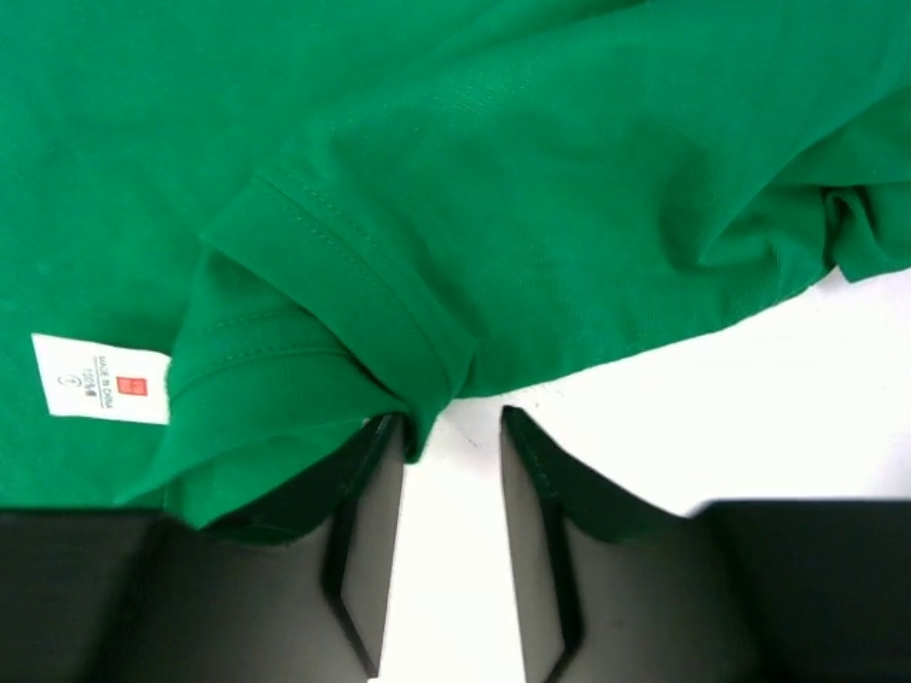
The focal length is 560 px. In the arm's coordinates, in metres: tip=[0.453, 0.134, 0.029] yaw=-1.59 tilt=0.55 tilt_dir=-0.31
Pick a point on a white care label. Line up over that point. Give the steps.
White care label: at (93, 380)
Where the gripper would land: (440, 389)
Gap right in the picture ≈ -0.102 m
Gap up in the picture ≈ 0.005 m
Picture right, in the arm's axes = (cos(yaw), sin(yaw)) = (cos(-1.59), sin(-1.59)) = (-0.019, -1.000)
Picture up, in the arm's axes = (-sin(yaw), cos(yaw)) = (1.000, -0.019)
Move = gap right × picture right + gap up × picture up = -0.102 × (-0.019, -1.000) + 0.005 × (1.000, -0.019) = (0.007, 0.102) m
New position = tip + move = (0.453, 0.134) + (0.007, 0.102) = (0.460, 0.236) m
Distance to move = √(0.007² + 0.102²) = 0.102 m
Lined up before the move (within 0.02 m)? 0.102 ≥ 0.02, so no
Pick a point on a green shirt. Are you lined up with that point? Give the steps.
Green shirt: at (359, 207)
Where the gripper would land: (440, 389)
Gap right in the picture ≈ -0.020 m
Gap up in the picture ≈ 0.053 m
Picture right, in the arm's axes = (cos(yaw), sin(yaw)) = (cos(-1.59), sin(-1.59)) = (-0.019, -1.000)
Picture up, in the arm's axes = (-sin(yaw), cos(yaw)) = (1.000, -0.019)
Move = gap right × picture right + gap up × picture up = -0.020 × (-0.019, -1.000) + 0.053 × (1.000, -0.019) = (0.053, 0.019) m
New position = tip + move = (0.453, 0.134) + (0.053, 0.019) = (0.506, 0.153) m
Distance to move = √(0.053² + 0.019²) = 0.056 m
Lined up (within 0.02 m)? 0.056 ≥ 0.02, so no
